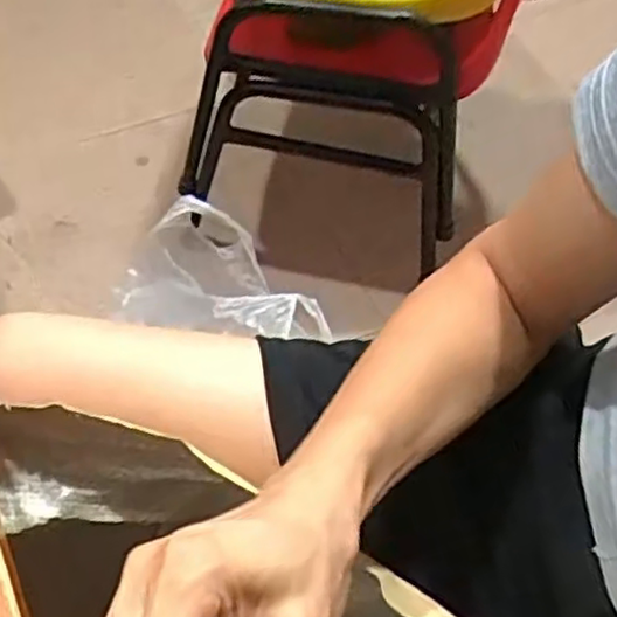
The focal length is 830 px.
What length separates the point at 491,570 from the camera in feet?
1.373

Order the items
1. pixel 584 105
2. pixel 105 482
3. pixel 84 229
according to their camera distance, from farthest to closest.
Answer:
pixel 84 229, pixel 105 482, pixel 584 105

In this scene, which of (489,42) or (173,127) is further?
(173,127)

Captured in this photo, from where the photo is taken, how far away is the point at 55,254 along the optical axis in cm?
119.1

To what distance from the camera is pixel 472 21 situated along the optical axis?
2.995ft

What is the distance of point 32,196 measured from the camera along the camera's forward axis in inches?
49.11

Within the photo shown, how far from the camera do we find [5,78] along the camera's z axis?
1389 mm

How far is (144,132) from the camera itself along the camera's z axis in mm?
1369

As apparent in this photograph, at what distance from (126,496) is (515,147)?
1.052m

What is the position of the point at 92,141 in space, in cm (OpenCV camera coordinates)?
(-35.3, -27.1, 134.0)

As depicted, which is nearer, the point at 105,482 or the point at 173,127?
the point at 105,482

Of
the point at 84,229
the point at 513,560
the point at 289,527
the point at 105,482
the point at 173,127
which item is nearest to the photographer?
the point at 289,527

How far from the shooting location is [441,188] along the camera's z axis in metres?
1.072

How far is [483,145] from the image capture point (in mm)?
1361

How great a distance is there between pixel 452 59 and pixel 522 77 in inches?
33.27

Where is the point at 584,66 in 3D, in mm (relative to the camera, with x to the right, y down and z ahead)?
(570, -502, 1827)

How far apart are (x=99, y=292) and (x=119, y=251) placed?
3.53 inches

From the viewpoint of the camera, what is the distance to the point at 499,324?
1.328 ft

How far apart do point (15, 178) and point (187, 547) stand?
1135 mm

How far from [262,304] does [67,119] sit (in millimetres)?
657

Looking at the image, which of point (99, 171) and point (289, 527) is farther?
point (99, 171)

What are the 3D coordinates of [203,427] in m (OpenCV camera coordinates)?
(-0.061, 0.069, 0.470)

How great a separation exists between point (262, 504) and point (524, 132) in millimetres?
1183
